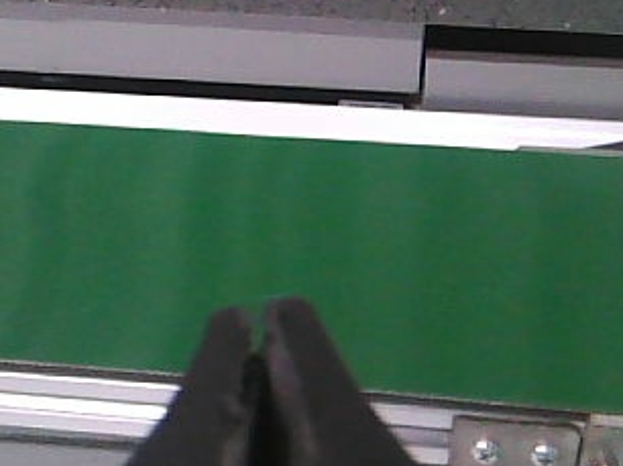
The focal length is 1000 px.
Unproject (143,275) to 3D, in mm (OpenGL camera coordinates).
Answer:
(-55, -14, -328)

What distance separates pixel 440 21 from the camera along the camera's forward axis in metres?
0.559

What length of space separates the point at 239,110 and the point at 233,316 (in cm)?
48.8

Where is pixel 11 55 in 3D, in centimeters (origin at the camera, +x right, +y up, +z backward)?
(-18.4, 10.8, -59.9)

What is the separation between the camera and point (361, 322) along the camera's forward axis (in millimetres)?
313

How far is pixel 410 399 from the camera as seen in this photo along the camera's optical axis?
286 mm

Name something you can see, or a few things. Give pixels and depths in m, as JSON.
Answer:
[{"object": "green conveyor belt", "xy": [220, 235], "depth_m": 0.349}]

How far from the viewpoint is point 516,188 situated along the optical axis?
38.2cm

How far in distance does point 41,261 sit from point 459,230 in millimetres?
144

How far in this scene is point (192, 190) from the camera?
1.224 ft

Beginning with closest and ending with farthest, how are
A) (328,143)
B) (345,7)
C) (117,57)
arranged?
1. (328,143)
2. (345,7)
3. (117,57)

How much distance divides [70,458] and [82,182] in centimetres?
9.9

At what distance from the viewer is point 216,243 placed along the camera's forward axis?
1.135ft

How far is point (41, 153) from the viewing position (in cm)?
39.3

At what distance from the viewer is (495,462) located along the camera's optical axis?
286 mm

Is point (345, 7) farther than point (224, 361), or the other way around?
point (345, 7)

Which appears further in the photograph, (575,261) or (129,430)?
(575,261)

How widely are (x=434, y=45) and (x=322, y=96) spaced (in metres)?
0.073
